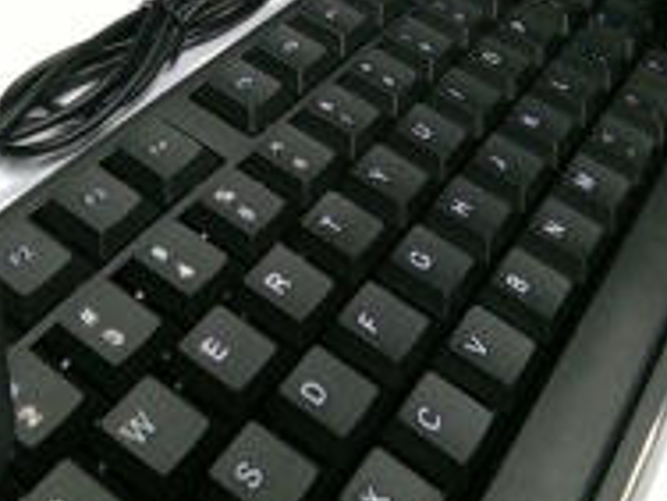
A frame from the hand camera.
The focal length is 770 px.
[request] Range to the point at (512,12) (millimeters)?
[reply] About 221 millimetres.
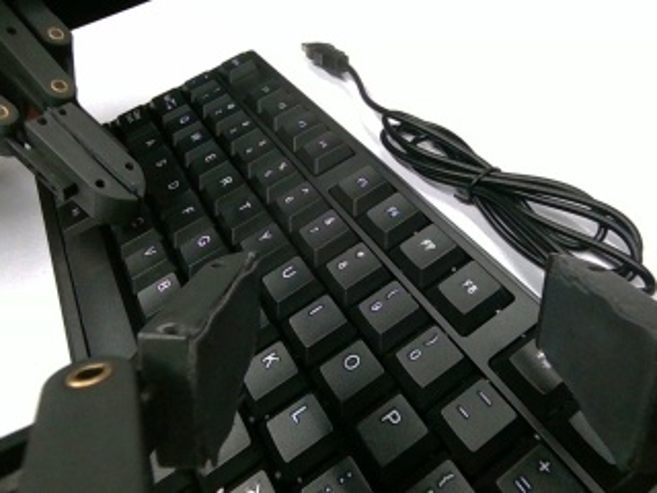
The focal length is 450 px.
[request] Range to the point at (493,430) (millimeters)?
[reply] About 102 millimetres.
